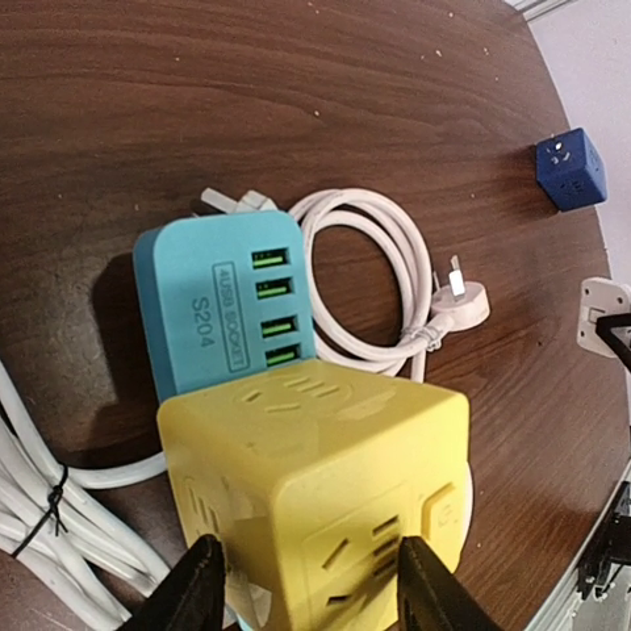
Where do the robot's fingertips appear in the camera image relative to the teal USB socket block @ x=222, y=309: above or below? The robot's fingertips appear below the teal USB socket block @ x=222, y=309 in the camera image.
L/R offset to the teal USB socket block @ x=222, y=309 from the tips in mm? About 26 mm left.
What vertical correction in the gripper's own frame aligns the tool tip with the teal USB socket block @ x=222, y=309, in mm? The up/down offset of the teal USB socket block @ x=222, y=309 from the tool axis, in the gripper frame, is 39 mm up.
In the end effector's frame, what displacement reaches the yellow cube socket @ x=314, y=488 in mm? I'd say 1 mm right, 27 mm up and 3 mm back.
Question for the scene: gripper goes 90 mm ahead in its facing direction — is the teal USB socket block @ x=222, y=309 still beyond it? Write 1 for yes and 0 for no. 0
